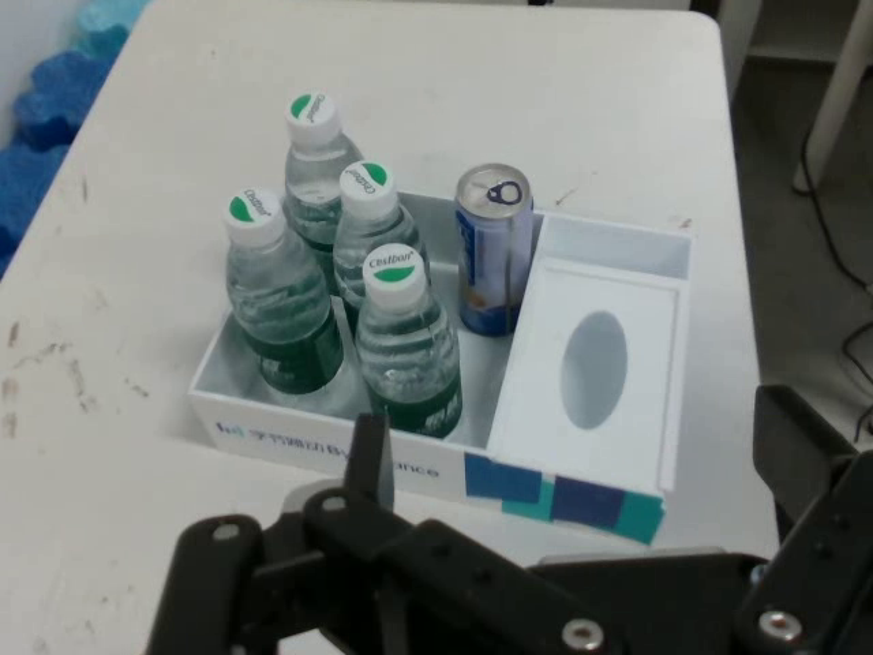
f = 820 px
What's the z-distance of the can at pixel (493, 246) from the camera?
53.0 centimetres
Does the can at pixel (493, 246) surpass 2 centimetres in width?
Yes
